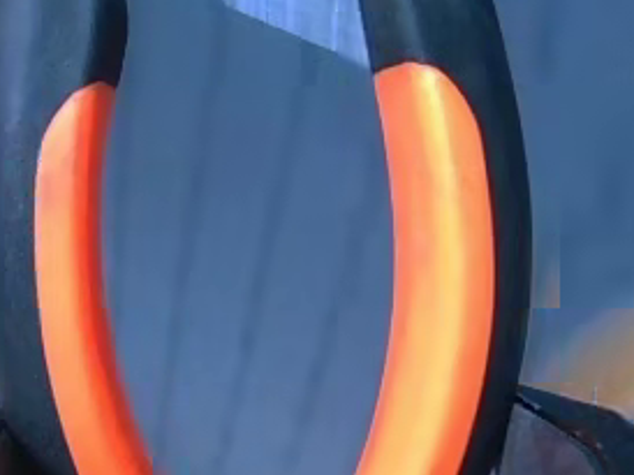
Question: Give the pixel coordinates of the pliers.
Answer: column 431, row 300

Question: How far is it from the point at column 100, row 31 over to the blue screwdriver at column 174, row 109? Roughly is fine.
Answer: I can't see the blue screwdriver here.

